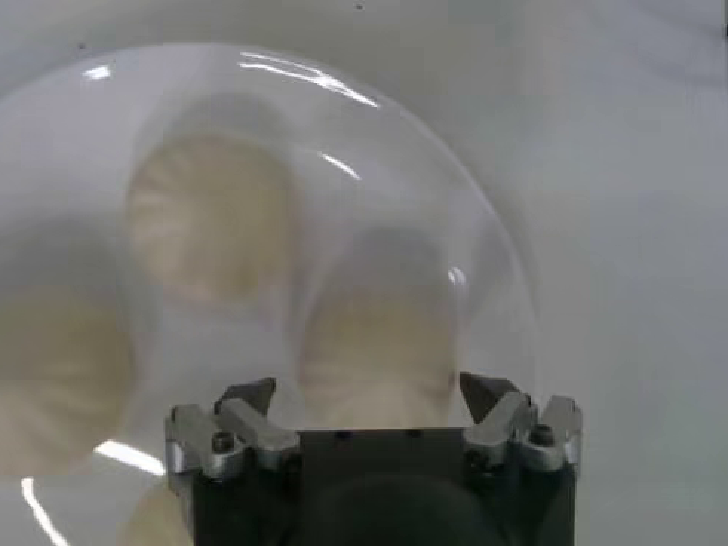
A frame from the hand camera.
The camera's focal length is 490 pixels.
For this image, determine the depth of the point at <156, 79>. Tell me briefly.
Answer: The depth is 0.238 meters.
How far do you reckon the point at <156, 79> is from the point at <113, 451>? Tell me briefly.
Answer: Looks like 0.180 meters.
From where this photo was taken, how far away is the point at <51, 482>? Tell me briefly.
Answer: That's 0.223 meters.
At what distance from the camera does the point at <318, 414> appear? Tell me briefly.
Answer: Around 0.246 meters.
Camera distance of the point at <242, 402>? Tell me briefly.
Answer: Approximately 0.179 meters.
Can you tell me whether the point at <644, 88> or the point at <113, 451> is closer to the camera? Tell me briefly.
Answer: The point at <113, 451> is closer to the camera.
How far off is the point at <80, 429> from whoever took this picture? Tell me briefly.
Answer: Around 0.199 meters.
